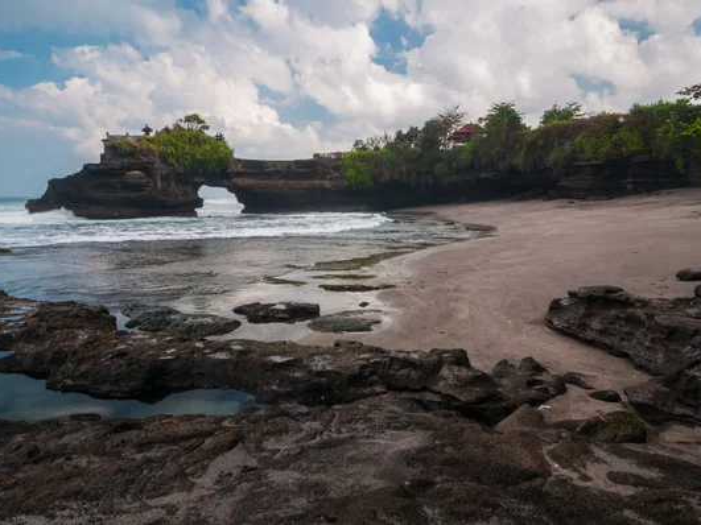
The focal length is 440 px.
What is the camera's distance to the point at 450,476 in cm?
227

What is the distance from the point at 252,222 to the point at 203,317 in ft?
85.4

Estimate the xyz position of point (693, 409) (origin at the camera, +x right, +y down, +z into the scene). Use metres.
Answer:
(2.55, 1.09, 3.13)

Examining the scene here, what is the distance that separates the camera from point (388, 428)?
302cm

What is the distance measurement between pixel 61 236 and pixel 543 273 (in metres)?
21.5

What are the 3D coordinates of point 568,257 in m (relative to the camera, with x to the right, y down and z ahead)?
(4.87, -0.10, 9.55)

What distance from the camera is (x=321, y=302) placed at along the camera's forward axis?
286 inches

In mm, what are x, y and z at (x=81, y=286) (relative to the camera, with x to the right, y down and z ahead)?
(-5489, 498, 9151)

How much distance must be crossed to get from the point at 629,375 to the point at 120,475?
4241 mm

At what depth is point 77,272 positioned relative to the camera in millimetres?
11056

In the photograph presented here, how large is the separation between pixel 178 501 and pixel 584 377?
3.55 m

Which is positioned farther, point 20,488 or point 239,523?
point 20,488

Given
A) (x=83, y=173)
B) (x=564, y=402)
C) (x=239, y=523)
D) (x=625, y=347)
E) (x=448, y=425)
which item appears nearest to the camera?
(x=239, y=523)

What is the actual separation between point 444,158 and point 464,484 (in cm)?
3994

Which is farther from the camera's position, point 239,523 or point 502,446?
point 502,446

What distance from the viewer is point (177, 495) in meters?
2.36

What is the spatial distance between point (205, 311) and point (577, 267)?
6.94 m

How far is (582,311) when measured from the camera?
513cm

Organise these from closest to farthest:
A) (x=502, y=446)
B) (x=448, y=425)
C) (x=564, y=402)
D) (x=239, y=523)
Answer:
(x=239, y=523) < (x=502, y=446) < (x=448, y=425) < (x=564, y=402)

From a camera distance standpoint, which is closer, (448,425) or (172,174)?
(448,425)

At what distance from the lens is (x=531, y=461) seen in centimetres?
234

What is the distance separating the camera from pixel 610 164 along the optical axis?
26488mm

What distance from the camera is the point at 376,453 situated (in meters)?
2.61
